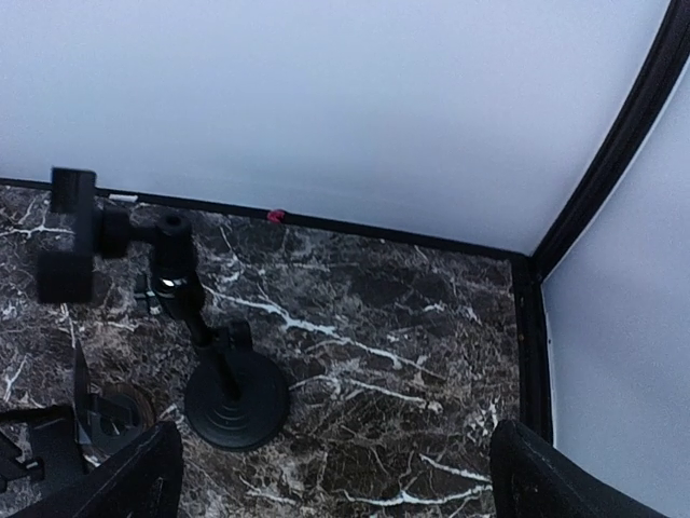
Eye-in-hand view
[request] distance the surface at x=376, y=450 and the surface at x=502, y=325
Roughly is fine.
[reply] 22 cm.
[request] How far away from the viewer does the surface at x=376, y=450 sit? Roughly is fine.
[reply] 34 cm.
[request] Give the depth of the surface at x=291, y=403 relative to the camera. Roughly is fine.
[reply] 36 cm.
[request] Distance of the surface at x=337, y=217 from the lens? Roughly is fine.
[reply] 53 cm.
[request] From the camera, how far is the surface at x=97, y=430? Roughly is fine.
[reply] 31 cm.
